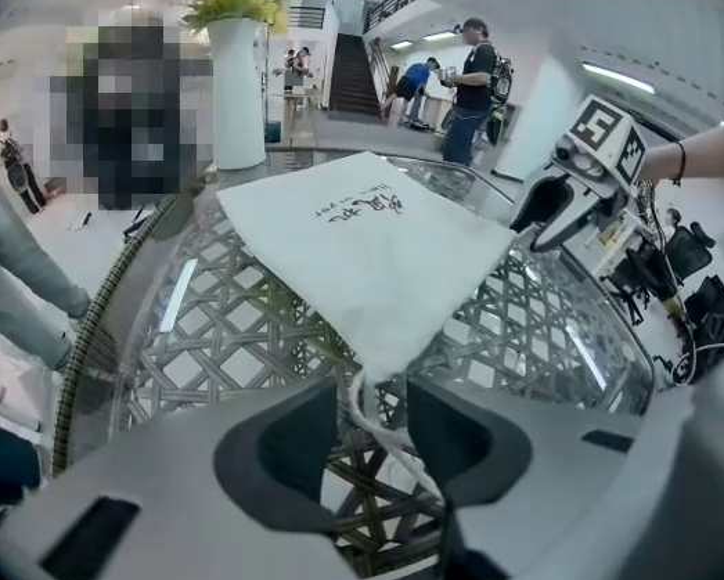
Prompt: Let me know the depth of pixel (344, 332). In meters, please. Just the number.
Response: 0.139

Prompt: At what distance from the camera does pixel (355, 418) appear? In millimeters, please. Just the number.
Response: 109

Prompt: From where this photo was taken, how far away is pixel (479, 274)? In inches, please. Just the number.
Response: 7.0

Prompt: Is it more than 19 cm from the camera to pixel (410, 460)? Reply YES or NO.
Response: NO

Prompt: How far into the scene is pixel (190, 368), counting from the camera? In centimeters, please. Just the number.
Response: 11.3

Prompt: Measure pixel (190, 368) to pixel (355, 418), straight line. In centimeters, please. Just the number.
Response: 11.1

